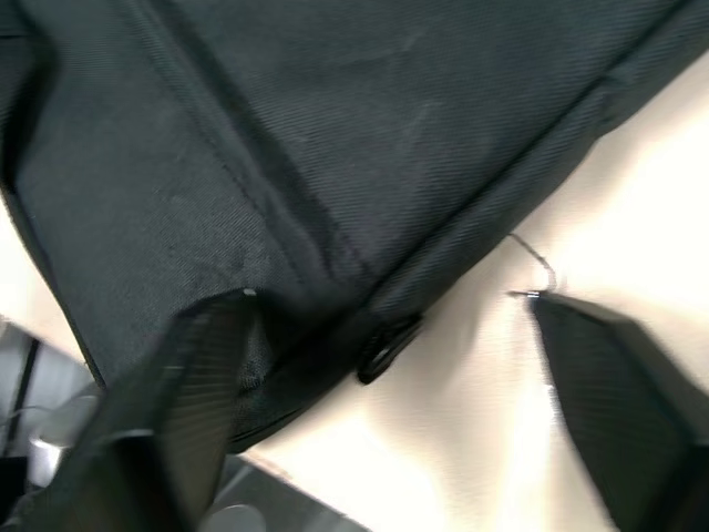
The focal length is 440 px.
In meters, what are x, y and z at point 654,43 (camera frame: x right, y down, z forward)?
(0.055, -0.040, 0.078)

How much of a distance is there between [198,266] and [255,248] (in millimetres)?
19

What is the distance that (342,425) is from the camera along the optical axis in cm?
12.1

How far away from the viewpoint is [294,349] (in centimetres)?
9.9

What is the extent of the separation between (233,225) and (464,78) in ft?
0.209

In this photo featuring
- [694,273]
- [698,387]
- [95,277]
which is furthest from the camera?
[95,277]

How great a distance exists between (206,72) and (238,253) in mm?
51

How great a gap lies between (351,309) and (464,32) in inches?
2.46

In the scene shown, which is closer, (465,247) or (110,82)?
(465,247)

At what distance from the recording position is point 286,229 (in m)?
0.100

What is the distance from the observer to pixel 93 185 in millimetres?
141

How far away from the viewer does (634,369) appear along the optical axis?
68mm

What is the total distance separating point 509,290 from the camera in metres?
0.109

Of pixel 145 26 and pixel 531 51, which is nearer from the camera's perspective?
pixel 531 51

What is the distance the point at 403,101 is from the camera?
9.2 centimetres

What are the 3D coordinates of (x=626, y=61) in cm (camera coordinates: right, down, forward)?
(5.1, -3.8, 8.0)

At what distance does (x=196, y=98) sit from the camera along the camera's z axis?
119 millimetres
